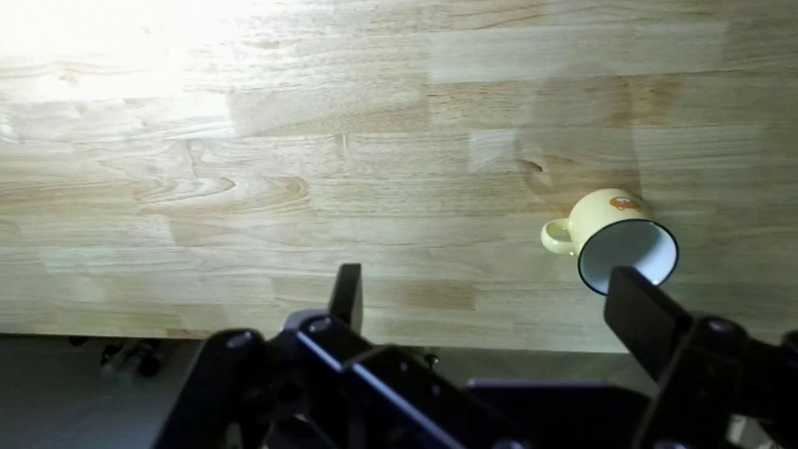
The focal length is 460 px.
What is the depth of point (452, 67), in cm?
47.2
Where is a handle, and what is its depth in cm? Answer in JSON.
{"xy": [561, 247], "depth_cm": 48.4}
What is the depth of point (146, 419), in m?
1.425
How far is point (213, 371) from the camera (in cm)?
9.5
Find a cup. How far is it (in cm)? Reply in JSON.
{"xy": [641, 244], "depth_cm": 50.8}
